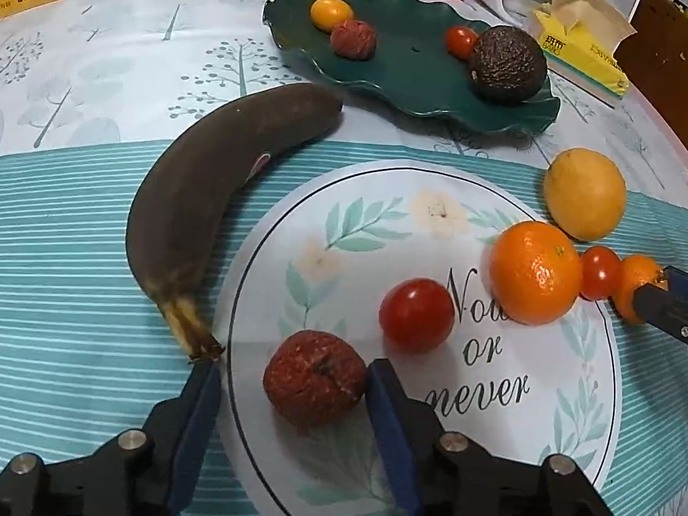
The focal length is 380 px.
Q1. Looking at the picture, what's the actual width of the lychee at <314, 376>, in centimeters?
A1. 3.0

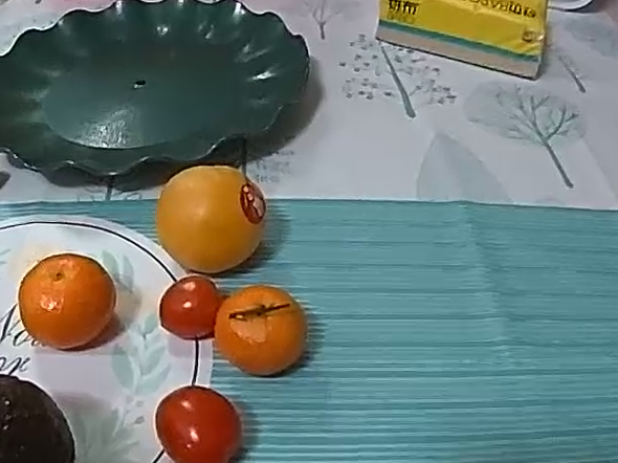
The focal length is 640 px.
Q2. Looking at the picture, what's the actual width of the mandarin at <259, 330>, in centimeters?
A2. 3.9

